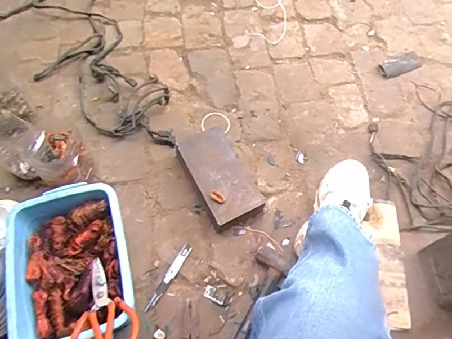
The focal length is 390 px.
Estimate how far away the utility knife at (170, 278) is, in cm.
83.2
